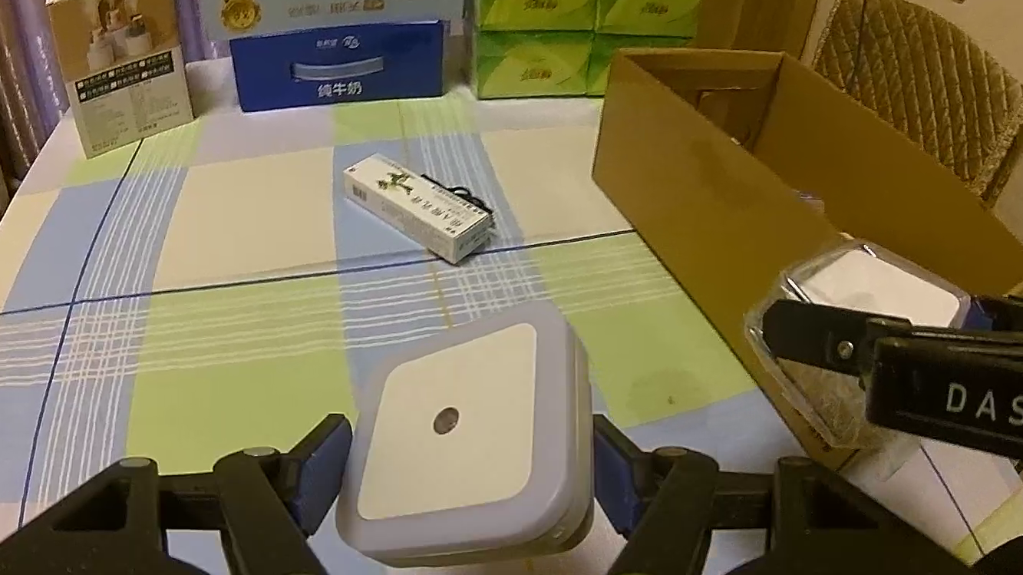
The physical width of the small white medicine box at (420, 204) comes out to 4.7 cm.
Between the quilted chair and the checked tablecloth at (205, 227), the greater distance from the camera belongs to the quilted chair.
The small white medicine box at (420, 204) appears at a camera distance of 43.0 cm.
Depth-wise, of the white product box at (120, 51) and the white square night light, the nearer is the white square night light.
